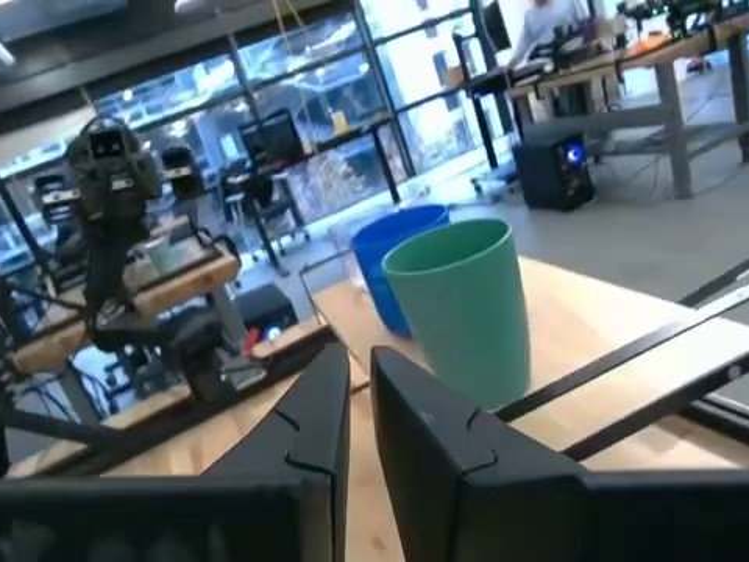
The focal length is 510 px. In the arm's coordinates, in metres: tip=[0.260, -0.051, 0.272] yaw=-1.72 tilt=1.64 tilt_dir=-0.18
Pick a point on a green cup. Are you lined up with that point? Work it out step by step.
Green cup: pixel (456, 313)
Where the gripper would land if it went straight down: below the picture
Offset right in the picture ≈ 0.043 m
Offset up in the picture ≈ 0.160 m
Picture right, in the arm's axes = (cos(yaw), sin(yaw)) = (cos(-1.72), sin(-1.72)) = (-0.149, -0.989)
Picture up, in the arm's axes = (-sin(yaw), cos(yaw)) = (0.989, -0.149)
Move = offset right · picture right + offset up · picture up = 0.043 · (-0.149, -0.989) + 0.160 · (0.989, -0.149) = (0.152, -0.066) m
Target = tip + move = (0.260, -0.051) + (0.152, -0.066) = (0.412, -0.117) m
Length of the move = √(0.152² + (-0.066)²) = 0.166 m
Lined up (within 0.02 m)? 0.166 ≥ 0.02, so no
